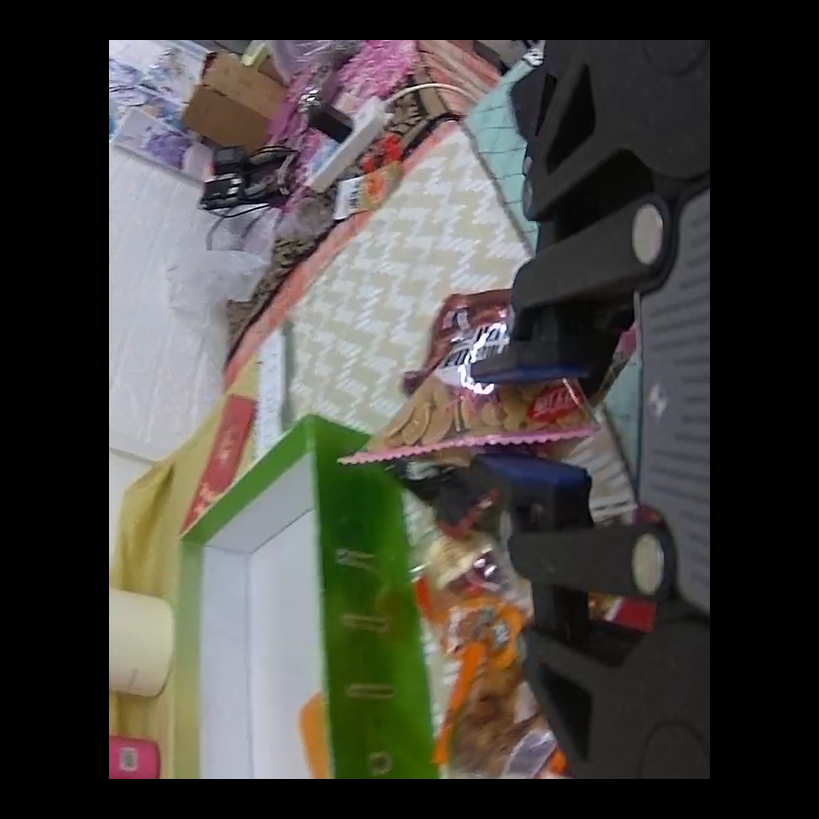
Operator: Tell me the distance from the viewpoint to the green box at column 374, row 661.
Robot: 26.3 centimeters
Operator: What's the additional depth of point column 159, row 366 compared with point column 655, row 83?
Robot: 88.5 centimeters
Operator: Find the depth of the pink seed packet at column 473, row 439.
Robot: 14.5 centimeters
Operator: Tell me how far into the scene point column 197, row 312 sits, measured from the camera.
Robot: 107.3 centimeters
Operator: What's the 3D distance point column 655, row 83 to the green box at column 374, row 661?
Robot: 27.1 centimeters
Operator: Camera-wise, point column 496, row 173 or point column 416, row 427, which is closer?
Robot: point column 416, row 427
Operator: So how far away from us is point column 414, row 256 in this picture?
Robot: 44.0 centimeters
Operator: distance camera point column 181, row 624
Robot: 40.2 centimeters
